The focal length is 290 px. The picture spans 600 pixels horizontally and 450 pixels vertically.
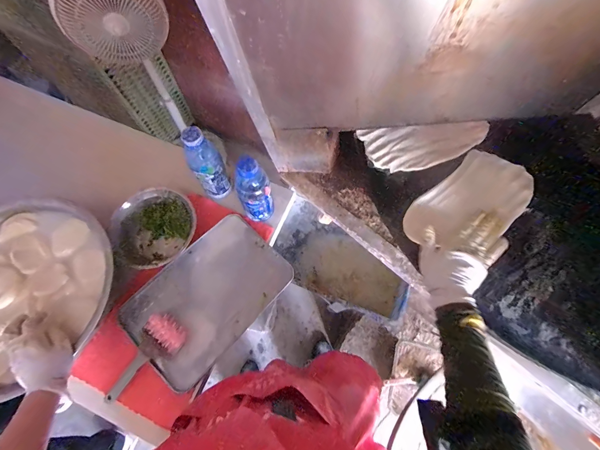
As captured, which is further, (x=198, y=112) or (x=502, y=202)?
(x=198, y=112)

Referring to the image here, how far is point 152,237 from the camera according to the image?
0.678m

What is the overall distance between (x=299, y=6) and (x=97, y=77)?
1.203 metres

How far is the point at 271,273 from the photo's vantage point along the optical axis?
0.646 meters

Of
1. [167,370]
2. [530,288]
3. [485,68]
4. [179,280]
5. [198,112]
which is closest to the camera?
[485,68]

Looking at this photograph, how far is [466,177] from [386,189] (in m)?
0.146

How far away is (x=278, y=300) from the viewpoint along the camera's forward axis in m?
1.342

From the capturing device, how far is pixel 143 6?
0.733 metres

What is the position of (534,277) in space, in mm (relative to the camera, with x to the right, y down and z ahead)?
(394, 89, 486)

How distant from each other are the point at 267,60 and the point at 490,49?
0.250 metres

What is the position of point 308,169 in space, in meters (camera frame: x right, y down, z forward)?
(0.019, -0.123, 0.639)

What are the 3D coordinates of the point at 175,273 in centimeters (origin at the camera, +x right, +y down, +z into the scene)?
(-28.6, 11.3, 66.4)

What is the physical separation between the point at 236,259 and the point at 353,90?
449mm

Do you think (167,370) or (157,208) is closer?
(167,370)

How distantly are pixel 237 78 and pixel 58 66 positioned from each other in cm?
122.1

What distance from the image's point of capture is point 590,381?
0.438 meters

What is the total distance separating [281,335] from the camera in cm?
133.4

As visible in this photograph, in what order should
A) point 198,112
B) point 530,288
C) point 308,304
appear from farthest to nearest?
1. point 198,112
2. point 308,304
3. point 530,288

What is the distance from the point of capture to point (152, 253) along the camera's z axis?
0.675m

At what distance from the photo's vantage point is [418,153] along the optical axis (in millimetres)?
551

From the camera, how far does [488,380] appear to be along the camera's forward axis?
35.5cm

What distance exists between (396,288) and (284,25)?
79.6 cm

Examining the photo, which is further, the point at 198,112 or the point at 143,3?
the point at 198,112
